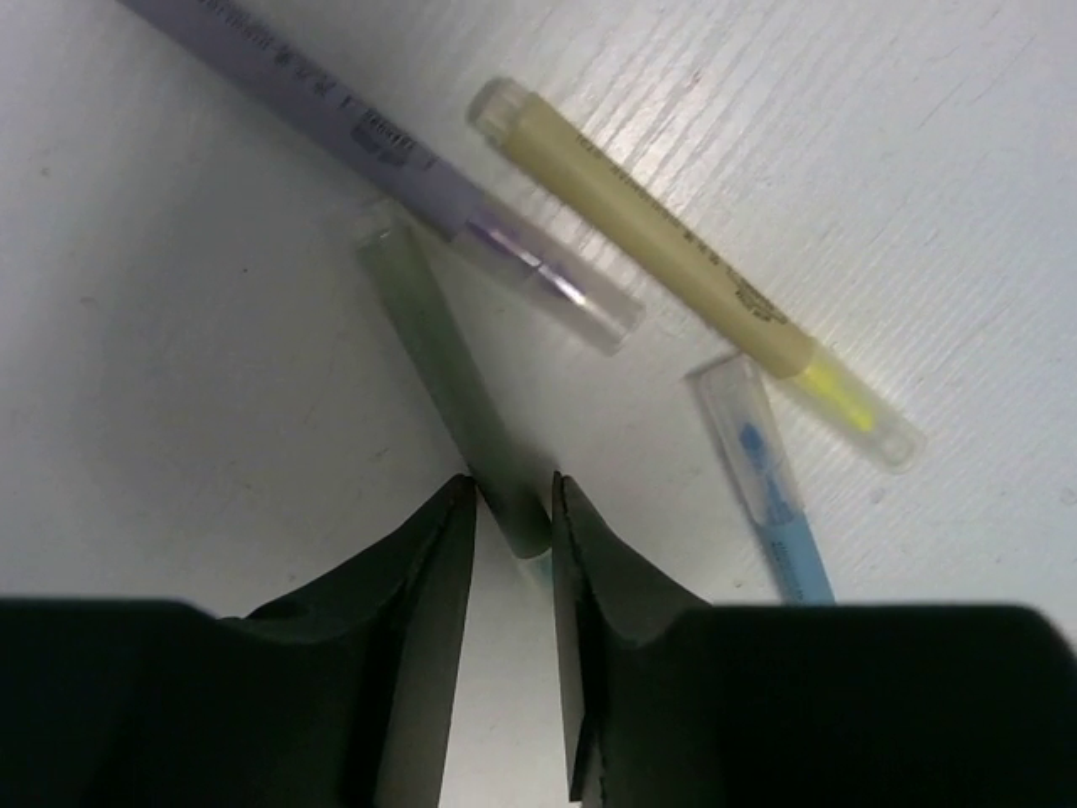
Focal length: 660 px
From the camera's view, which of the two is not the leftmost: the pale green pen at 446,379 or the yellow highlighter at 673,253? The yellow highlighter.
The purple pen at 337,122 never gets reached by a sideways scan starting at the image centre if the scan goes which way, left or right? Right.
If you trim the photo inward from its right edge, which gets cut off first, the pale green pen at 446,379 or the yellow highlighter at 673,253? The yellow highlighter.
To grab the purple pen at 337,122, should the gripper move toward the left or right side of the image? Left.
Suppose a sheet of paper hides the photo's right half. Would most of the blue highlighter at 766,480 be hidden? Yes.
If the robot was trying to centre the blue highlighter at 766,480, did its aim overshoot to the left? Yes.
